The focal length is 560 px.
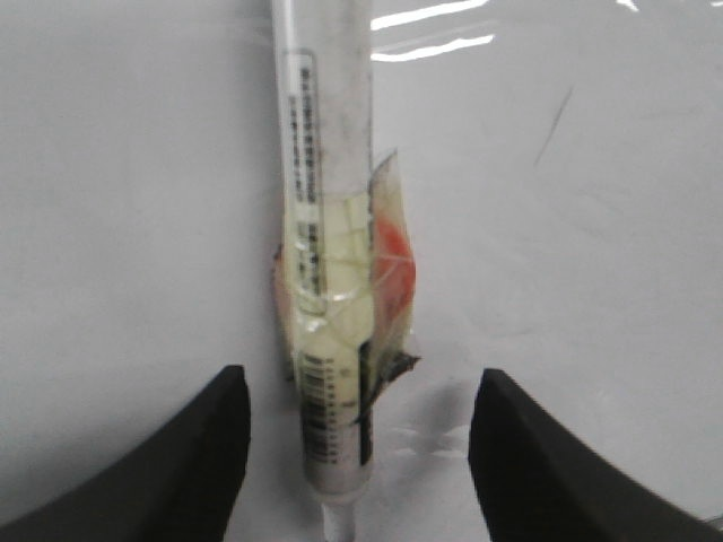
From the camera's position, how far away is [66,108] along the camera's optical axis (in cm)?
10.7

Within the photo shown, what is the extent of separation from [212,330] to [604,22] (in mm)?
108

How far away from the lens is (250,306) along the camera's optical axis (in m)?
0.124

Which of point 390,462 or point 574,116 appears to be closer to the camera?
point 574,116

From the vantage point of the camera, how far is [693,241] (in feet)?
0.457

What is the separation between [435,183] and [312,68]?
0.050 meters

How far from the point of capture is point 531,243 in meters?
0.131

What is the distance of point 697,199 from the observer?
0.136 m

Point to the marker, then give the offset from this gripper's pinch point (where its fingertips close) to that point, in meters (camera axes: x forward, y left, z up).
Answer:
[328, 226], offset (-0.026, 0.005, 0.037)

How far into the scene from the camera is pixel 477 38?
0.115 metres

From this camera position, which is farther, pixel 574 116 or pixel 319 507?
pixel 319 507

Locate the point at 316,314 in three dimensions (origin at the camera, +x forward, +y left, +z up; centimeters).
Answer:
(9.8, 0.8, -1.2)

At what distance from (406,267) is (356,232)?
0.025 meters

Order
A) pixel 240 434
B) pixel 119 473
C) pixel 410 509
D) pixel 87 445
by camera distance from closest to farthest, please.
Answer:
pixel 119 473 < pixel 240 434 < pixel 87 445 < pixel 410 509

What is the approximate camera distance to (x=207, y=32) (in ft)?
0.351

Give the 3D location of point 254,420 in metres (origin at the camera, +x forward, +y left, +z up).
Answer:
(0.134, 0.026, -0.041)

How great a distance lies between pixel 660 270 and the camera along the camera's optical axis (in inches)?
5.53

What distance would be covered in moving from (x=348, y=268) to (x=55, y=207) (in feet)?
0.204
